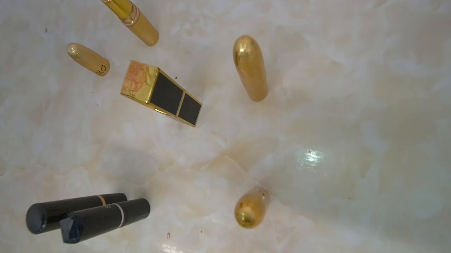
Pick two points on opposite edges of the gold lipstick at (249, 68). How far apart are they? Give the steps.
Physical span ≈ 1.9 cm
Edge pixels: (237, 71), (264, 65)
Span in pixels = √((264 − 237)² + (71 − 65)²) = 28 px
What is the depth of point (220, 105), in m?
0.196
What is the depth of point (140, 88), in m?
0.133
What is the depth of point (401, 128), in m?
0.157
